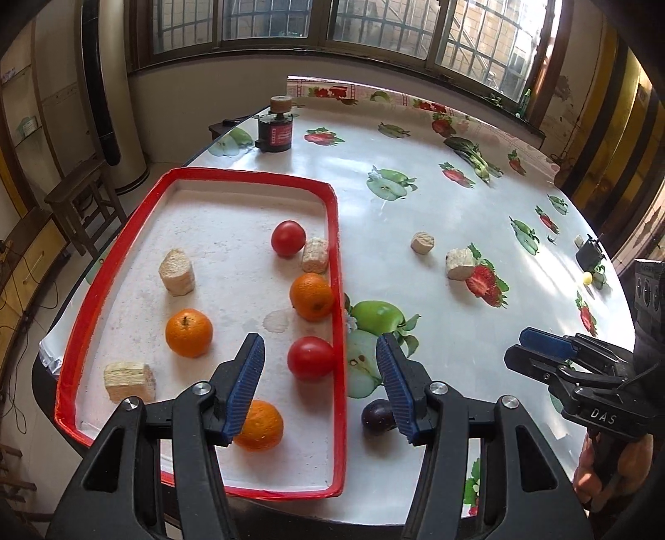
Tell me the distance from the camera to the spot at (468, 342).
Answer:
215 millimetres
Give the depth of the red tray at (339, 291) relative to the camera.
Answer:
199 millimetres
How far into the scene is the spot at (324, 64), counting from the camera?
Answer:
1034 millimetres
Compare the depth of the spot at (491, 113) and the spot at (228, 173). Which is farther?
Answer:
the spot at (491, 113)
